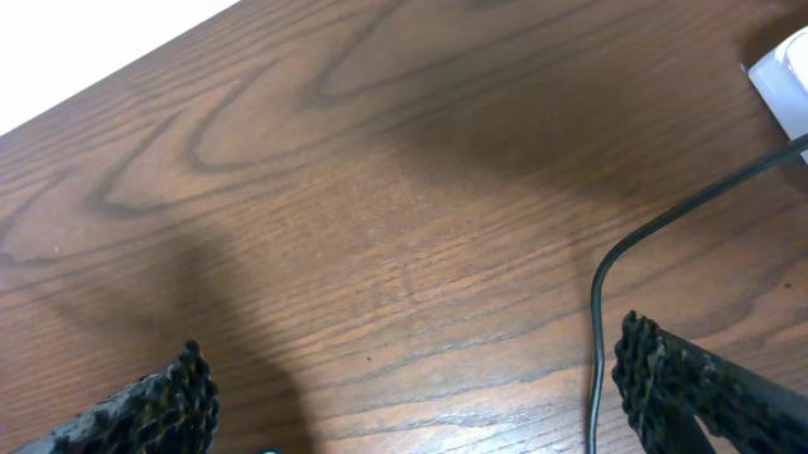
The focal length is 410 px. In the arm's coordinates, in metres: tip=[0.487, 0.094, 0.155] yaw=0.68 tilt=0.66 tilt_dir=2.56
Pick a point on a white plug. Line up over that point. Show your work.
White plug: at (778, 73)
Going straight down, the gripper lands at: (462, 333)
Offset right in the image ≈ 0.167 m
Offset up in the image ≈ 0.134 m
Image right, in the arm's axes = (cos(yaw), sin(yaw)) = (cos(0.68), sin(0.68)) = (0.778, 0.629)
Image up, in the arm's axes = (-sin(yaw), cos(yaw)) = (-0.629, 0.778)
Move = offset right × image right + offset up × image up = 0.167 × (0.778, 0.629) + 0.134 × (-0.629, 0.778) = (0.046, 0.209) m
Target = tip + move = (0.487, 0.094) + (0.046, 0.209) = (0.533, 0.303) m
Length of the move = √(0.046² + 0.209²) = 0.214 m
Lined up to begin with (within 0.02 m)? 0.214 ≥ 0.02, so no
